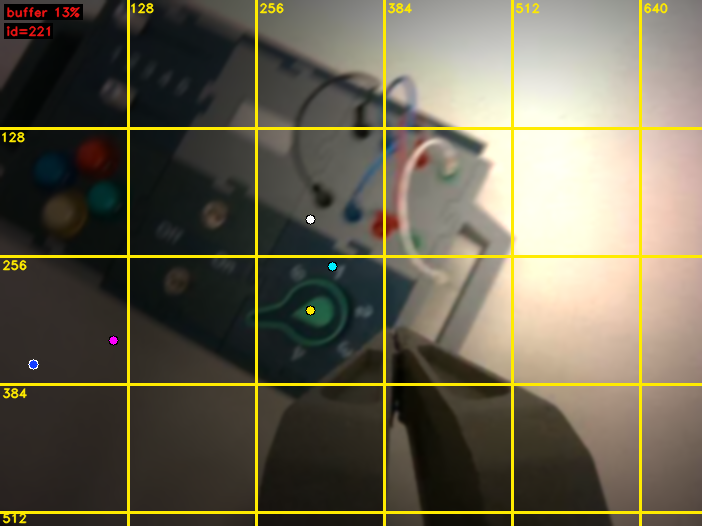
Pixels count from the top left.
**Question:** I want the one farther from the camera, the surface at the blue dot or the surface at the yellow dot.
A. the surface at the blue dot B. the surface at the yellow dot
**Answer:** A

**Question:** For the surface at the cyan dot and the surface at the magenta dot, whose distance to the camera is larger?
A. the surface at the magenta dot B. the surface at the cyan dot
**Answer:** A

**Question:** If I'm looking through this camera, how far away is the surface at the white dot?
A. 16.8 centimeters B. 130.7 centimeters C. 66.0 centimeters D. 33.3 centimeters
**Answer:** D

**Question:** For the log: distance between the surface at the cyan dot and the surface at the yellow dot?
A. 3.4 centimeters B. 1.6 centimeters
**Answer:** A

